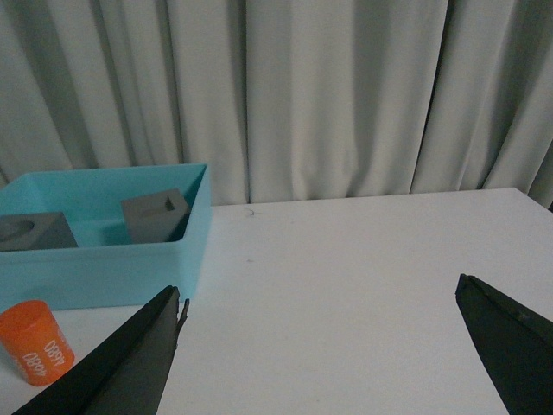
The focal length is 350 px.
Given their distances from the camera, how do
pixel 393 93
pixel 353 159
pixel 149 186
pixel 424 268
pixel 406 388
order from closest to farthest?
1. pixel 406 388
2. pixel 424 268
3. pixel 393 93
4. pixel 149 186
5. pixel 353 159

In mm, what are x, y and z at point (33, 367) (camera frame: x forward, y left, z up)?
(346, 247, -158)

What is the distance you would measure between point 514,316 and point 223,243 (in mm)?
511

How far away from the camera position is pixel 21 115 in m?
0.535

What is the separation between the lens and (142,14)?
474 millimetres

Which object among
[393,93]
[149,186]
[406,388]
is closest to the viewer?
[406,388]

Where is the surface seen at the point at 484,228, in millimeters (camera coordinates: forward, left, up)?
(582, -353, -29)

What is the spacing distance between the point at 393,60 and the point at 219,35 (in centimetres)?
27.0

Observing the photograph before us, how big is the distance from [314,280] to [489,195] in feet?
1.424

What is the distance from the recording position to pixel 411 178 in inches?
26.11

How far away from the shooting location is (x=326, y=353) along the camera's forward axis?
386mm

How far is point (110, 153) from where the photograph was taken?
590 mm

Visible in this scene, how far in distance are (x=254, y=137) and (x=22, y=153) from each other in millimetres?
389

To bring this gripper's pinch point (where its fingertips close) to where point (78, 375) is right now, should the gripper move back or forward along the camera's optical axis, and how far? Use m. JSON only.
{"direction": "back", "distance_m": 0.034}

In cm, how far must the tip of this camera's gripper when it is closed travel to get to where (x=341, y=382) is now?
30.5

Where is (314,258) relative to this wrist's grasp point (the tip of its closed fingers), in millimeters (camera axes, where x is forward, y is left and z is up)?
(428, -50, -50)

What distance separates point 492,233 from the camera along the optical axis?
56.9cm

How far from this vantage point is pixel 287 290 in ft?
1.549

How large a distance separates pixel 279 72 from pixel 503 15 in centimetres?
34.0

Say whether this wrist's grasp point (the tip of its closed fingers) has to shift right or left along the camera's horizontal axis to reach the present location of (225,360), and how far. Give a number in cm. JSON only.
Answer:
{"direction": "left", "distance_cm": 6.5}

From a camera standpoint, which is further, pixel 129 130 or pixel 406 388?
pixel 129 130

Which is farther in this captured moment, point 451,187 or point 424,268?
point 451,187

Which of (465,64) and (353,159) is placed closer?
(465,64)

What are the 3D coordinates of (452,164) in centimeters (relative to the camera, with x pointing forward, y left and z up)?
(64.6, -33.1, 8.9)

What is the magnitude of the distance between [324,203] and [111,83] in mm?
420

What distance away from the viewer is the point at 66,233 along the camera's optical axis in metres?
0.505

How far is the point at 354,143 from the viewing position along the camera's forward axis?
0.634 meters
